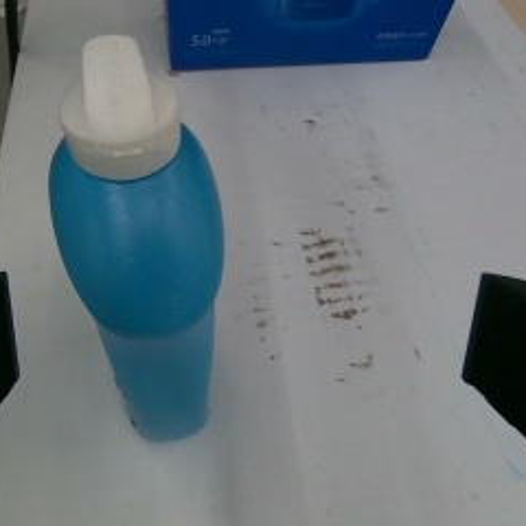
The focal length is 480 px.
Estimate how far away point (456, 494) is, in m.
0.25
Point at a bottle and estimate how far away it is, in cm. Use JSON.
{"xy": [134, 204], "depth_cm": 13.1}
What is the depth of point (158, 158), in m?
0.13
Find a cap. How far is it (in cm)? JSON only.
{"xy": [119, 106], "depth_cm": 11.9}
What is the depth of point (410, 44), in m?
0.44
